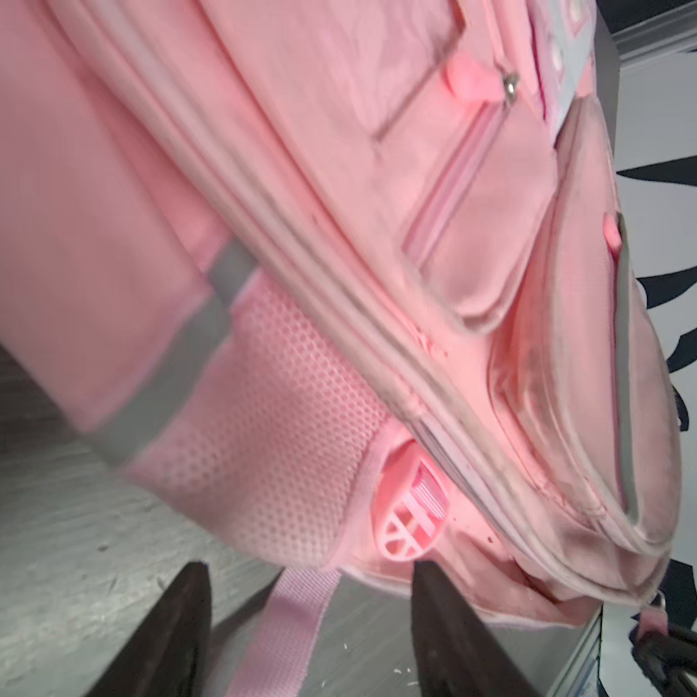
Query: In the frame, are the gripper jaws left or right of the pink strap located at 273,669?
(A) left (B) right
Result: (B)
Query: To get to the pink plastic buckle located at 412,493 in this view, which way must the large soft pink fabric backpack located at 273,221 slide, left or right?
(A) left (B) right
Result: (B)
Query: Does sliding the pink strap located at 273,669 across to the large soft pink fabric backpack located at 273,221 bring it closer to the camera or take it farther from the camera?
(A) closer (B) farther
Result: (A)
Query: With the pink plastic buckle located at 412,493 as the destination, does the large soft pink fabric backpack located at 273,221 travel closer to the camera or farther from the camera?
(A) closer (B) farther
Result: (B)
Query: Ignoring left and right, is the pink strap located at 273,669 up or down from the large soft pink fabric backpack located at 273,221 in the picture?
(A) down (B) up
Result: (A)
